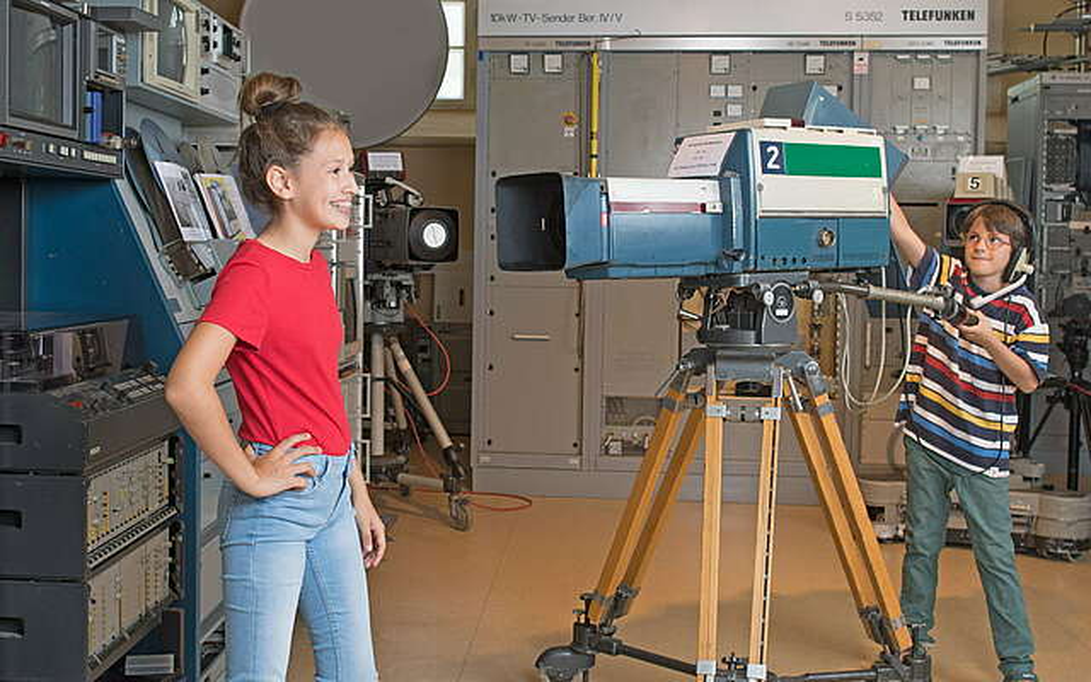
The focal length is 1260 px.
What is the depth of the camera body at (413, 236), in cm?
519.5
